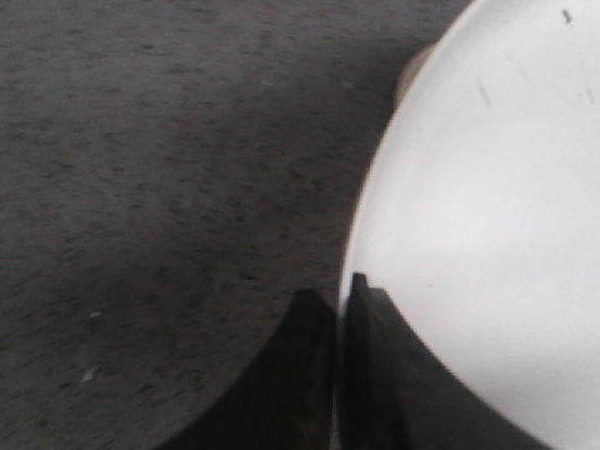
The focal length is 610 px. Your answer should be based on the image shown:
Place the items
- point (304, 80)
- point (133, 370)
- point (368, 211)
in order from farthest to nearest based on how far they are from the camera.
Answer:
point (304, 80), point (133, 370), point (368, 211)

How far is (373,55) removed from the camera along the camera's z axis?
11.72 inches

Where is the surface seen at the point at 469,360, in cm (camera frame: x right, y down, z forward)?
(4.2, 3.4, 15.3)

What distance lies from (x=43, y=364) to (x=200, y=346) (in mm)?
56

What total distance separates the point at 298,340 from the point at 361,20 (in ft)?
0.78

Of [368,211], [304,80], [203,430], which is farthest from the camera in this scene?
[304,80]

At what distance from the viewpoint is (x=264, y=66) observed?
0.28 m

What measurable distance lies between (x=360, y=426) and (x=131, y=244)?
174mm

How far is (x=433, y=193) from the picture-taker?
0.484 ft

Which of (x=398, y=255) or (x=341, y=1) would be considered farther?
(x=341, y=1)

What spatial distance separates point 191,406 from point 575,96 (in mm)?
177

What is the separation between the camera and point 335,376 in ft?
0.37

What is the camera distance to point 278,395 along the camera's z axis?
0.08 m

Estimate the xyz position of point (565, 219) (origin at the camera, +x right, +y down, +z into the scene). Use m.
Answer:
(0.070, -0.001, 0.158)

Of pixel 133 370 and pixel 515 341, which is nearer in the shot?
pixel 515 341

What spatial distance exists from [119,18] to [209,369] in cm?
15.6

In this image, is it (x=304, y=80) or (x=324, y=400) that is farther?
(x=304, y=80)

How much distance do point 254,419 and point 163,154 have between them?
0.660ft

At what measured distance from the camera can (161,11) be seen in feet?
0.91

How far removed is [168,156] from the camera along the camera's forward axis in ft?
0.86

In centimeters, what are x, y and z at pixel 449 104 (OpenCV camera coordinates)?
(3.6, -2.9, 14.6)

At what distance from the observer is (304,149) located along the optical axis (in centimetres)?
27.8

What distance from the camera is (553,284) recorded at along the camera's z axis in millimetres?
159
